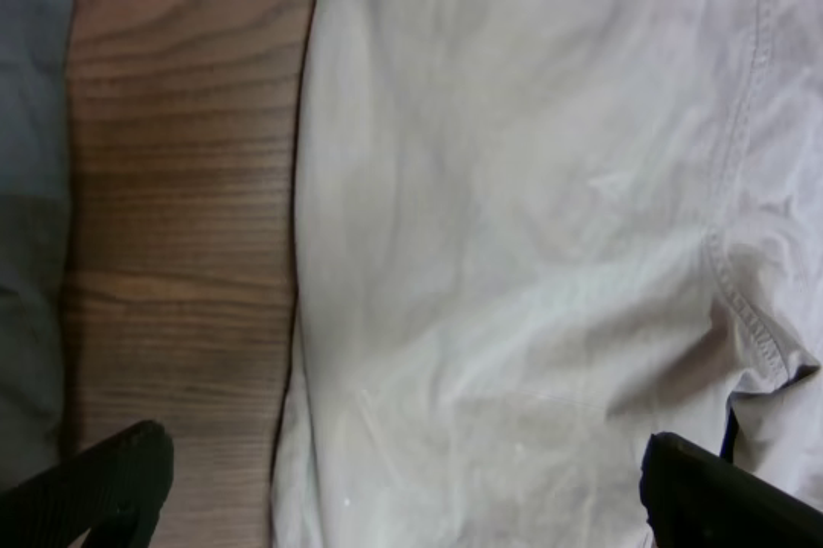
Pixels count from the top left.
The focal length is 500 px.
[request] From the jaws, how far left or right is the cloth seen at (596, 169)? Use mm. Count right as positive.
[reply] 100
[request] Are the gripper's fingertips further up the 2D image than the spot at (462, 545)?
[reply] yes
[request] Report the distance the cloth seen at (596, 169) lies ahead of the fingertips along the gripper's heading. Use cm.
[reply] 19.4
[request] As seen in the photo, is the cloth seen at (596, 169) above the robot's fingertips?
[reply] yes
